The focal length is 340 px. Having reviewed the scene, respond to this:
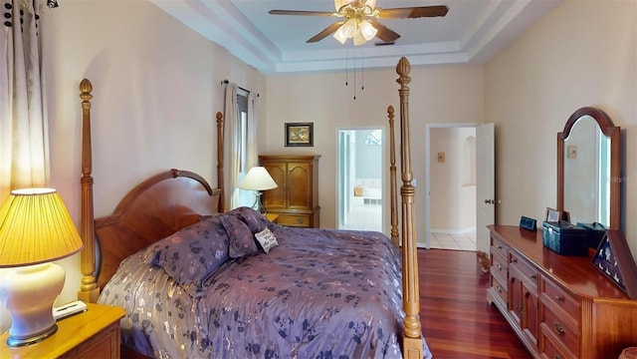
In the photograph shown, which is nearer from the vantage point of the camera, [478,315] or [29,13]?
[29,13]

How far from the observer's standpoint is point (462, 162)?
6.86m

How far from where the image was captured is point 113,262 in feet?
7.41

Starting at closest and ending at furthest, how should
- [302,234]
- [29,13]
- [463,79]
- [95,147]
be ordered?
[29,13]
[95,147]
[302,234]
[463,79]

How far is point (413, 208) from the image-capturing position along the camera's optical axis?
64.9 inches

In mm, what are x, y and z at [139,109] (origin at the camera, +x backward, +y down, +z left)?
(-2666, -555, 1413)

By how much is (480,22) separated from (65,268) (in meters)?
4.47

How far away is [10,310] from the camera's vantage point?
1.52 m

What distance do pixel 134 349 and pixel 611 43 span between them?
3729 millimetres

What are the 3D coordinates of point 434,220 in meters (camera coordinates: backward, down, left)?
(-6.68, 0.82, -2.30)

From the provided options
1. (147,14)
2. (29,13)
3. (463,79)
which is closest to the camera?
(29,13)

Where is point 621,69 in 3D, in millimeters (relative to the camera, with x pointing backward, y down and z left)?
(-2266, -739, -2037)

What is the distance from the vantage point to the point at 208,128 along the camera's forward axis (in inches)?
145

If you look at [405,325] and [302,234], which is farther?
[302,234]

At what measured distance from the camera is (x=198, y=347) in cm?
194

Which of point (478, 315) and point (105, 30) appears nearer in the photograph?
point (105, 30)

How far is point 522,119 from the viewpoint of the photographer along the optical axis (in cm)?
384

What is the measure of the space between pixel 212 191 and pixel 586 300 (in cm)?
315

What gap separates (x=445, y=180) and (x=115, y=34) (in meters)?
5.93

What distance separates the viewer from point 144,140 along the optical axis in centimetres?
271

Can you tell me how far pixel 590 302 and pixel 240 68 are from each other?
14.0 feet

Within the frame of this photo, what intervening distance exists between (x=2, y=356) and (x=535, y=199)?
421 centimetres

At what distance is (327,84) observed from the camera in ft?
17.9
